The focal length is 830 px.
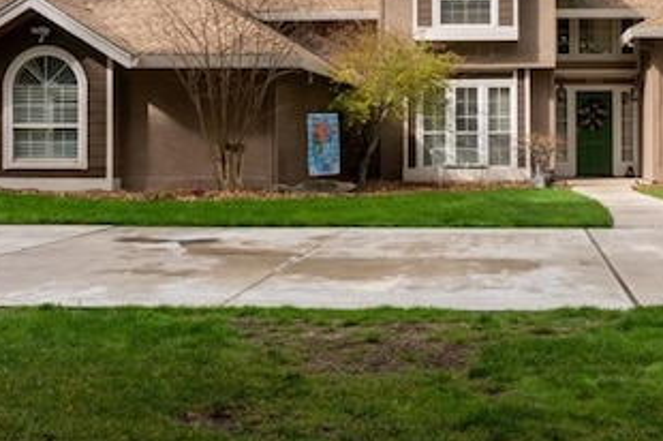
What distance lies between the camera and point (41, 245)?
1159 centimetres

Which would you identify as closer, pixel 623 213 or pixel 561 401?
pixel 561 401

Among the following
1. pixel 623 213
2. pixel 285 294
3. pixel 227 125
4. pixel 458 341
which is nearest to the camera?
pixel 458 341

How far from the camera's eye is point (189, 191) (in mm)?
17341

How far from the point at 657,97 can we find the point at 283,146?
27.8 feet

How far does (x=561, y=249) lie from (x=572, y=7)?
1119 centimetres

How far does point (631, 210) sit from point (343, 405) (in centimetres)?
1038

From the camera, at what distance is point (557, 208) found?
1359 cm

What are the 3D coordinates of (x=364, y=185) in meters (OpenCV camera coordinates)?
(0.76, -0.80, 18.72)

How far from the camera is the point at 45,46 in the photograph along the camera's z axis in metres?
17.7

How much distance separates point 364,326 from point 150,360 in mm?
1629

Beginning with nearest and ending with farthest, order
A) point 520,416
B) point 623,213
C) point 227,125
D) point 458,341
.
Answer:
point 520,416 → point 458,341 → point 623,213 → point 227,125

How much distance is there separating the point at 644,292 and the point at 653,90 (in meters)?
12.0

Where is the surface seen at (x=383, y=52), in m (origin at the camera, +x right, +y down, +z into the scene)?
(1.09, -3.50, 17.18)

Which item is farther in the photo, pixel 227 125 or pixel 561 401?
pixel 227 125

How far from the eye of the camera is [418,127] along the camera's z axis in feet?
63.5

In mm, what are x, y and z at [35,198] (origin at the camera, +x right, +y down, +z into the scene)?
(-5173, -448, 15881)

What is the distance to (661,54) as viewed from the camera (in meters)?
17.9

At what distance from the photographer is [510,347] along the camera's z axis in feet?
18.2

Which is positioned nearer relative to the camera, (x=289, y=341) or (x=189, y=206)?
(x=289, y=341)

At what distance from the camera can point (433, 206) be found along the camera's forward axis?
46.3 feet

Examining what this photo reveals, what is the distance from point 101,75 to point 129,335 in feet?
40.2

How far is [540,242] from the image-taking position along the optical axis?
11.0 metres
